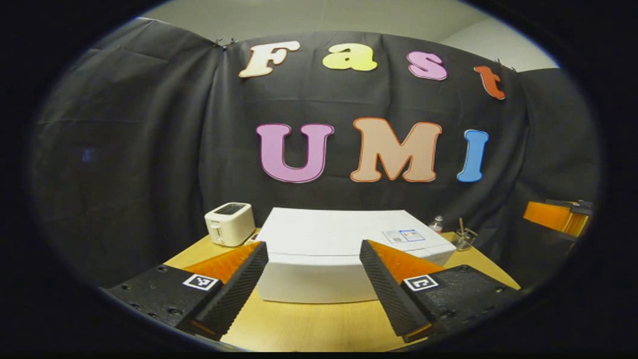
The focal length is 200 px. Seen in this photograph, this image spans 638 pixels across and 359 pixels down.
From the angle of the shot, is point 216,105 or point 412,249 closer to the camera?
point 412,249

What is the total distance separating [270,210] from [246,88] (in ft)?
2.001

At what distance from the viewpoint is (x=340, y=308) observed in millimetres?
345

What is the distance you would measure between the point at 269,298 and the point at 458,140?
869mm

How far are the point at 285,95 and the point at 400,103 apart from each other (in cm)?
46.1

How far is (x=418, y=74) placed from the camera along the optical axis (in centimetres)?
61.3

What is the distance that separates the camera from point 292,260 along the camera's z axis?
29.6 centimetres

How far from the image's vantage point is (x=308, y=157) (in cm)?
72.3

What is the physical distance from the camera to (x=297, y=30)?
661mm

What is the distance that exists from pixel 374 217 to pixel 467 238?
546mm

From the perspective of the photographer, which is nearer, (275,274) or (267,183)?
(275,274)

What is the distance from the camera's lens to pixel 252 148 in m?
0.749

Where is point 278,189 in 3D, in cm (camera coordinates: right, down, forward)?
(-16.6, 4.6, 77.1)

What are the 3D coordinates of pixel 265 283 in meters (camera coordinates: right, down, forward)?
(-0.102, 0.235, 0.317)

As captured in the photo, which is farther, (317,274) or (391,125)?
(391,125)

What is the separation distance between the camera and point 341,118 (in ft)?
2.239

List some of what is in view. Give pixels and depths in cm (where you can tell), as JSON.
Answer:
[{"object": "wooden table", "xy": [313, 327]}, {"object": "glass", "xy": [463, 238]}, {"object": "small sticker", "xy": [406, 233], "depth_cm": 40.0}, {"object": "white toaster", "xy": [229, 223], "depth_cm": 58.8}, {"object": "white microwave oven", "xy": [344, 252], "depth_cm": 33.0}, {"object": "small bottle", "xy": [438, 224], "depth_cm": 69.1}]

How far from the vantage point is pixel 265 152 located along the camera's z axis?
0.748 metres
